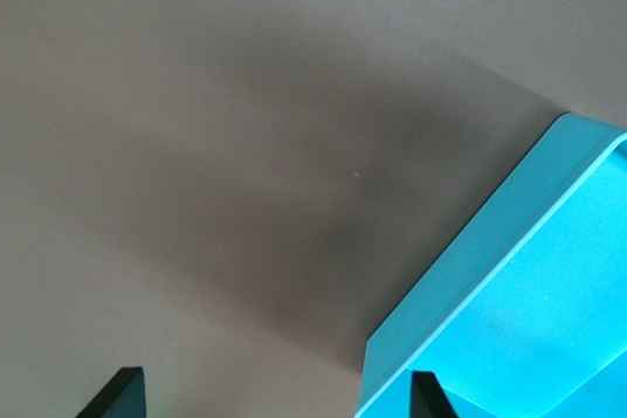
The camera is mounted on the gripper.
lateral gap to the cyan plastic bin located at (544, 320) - 24.8 cm right.
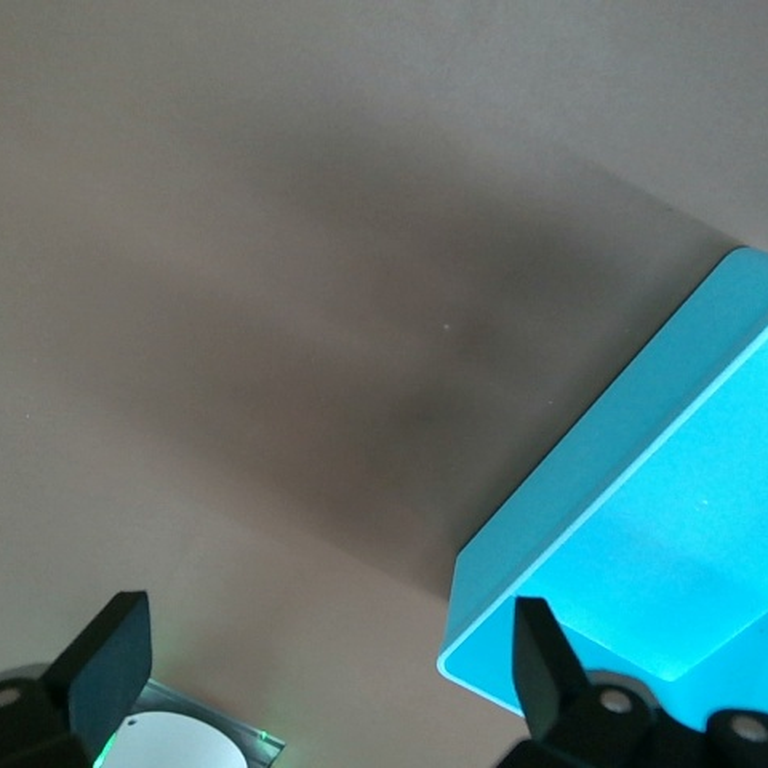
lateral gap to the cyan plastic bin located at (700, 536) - 24.8 cm right.
